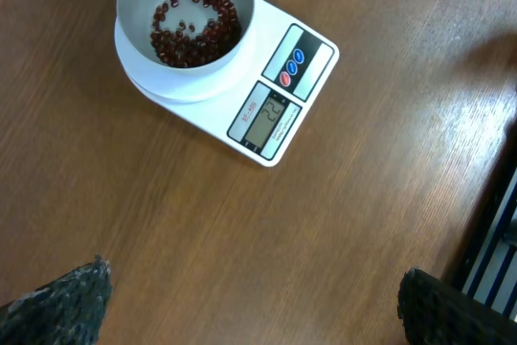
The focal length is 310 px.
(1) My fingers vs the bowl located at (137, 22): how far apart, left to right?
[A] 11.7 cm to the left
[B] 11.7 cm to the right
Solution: A
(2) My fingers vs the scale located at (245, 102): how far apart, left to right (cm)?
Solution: 1.5 cm to the left
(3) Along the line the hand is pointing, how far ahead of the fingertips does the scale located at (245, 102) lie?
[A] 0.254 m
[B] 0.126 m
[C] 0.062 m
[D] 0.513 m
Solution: A
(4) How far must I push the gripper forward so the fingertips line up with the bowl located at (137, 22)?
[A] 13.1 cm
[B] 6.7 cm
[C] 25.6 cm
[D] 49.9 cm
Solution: C
